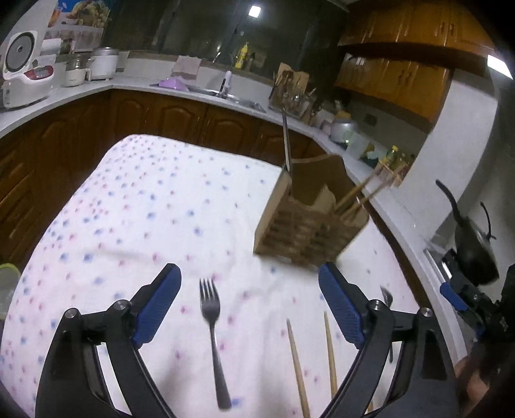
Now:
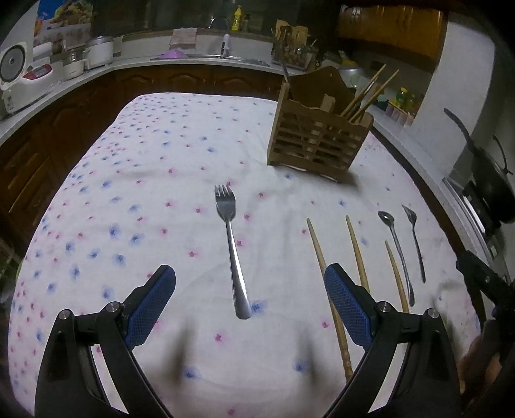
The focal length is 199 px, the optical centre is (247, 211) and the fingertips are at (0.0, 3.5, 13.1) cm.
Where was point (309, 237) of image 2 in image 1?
[287, 338]
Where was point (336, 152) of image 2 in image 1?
[324, 248]
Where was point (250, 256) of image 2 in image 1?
[231, 360]
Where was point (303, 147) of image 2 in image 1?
[292, 242]
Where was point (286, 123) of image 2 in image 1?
[280, 220]
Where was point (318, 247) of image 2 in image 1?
[295, 349]
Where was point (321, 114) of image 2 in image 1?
[317, 215]
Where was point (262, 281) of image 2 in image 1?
[241, 382]
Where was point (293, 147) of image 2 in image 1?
[283, 242]
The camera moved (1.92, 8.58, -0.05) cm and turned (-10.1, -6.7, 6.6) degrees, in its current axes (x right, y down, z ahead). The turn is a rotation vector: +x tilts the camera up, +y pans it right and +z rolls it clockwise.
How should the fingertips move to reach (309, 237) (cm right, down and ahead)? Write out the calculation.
In image 1: (287, 338)
Lens distortion: too large to triangulate
Depth by eye ≈ 23.3 cm
Right of the camera ≈ 7.5 cm
Down from the camera ≈ 3.2 cm
Offset = (right, down, depth) - fingertips = (7.5, 3.2, 23.3) - (0.0, 3.5, 13.1) = (7.5, -0.3, 10.2) cm
Would the fingertips close on that exact spot? no
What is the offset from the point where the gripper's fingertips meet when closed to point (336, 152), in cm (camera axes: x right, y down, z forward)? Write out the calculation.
In image 1: (324, 248)
Lens distortion: too large to triangulate
Depth by eye ≈ 29.1 cm
Right of the camera ≈ 14.5 cm
Down from the camera ≈ -9.5 cm
Offset = (right, down, depth) - fingertips = (14.5, -9.5, 29.1) - (0.0, 3.5, 13.1) = (14.5, -13.0, 16.0) cm
Would the fingertips close on that exact spot? no
